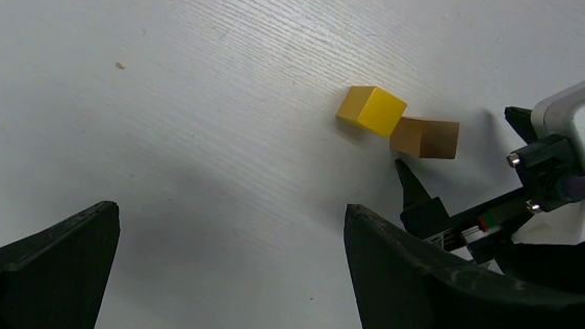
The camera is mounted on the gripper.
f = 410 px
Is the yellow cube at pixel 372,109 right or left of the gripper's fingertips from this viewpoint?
Right.
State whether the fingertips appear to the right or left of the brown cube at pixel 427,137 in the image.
Left.
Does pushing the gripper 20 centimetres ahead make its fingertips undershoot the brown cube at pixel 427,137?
No.
